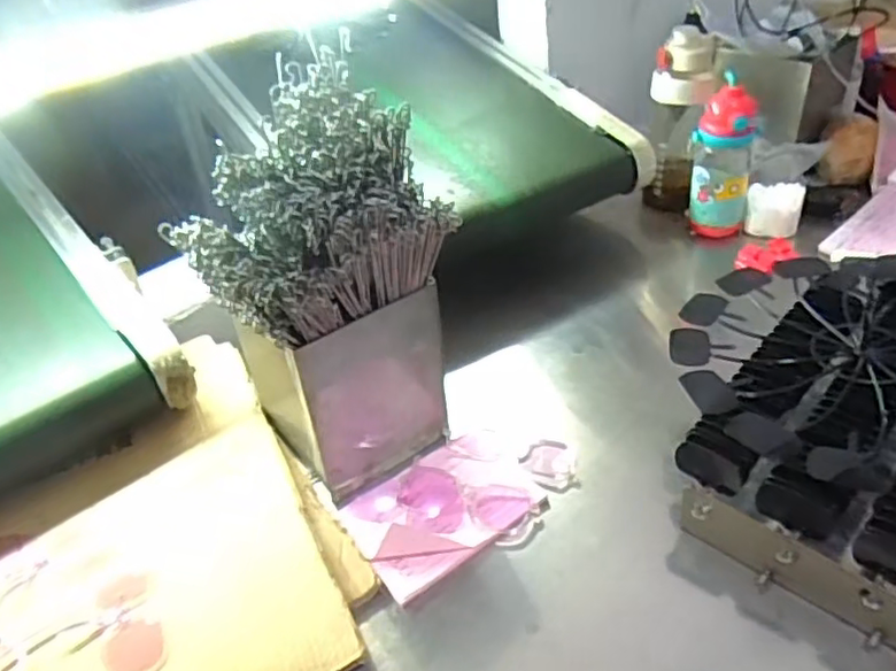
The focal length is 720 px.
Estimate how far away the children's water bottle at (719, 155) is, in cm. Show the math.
Opposite edges: (732, 72), (710, 239)
Physical size ≈ 23.5 cm
Apparent size = √((732 - 710)² + (239 - 72)²) = 168 px
Distance = focal length × physical size / apparent size = 720 × 23.5 / 168 = 100.7 cm
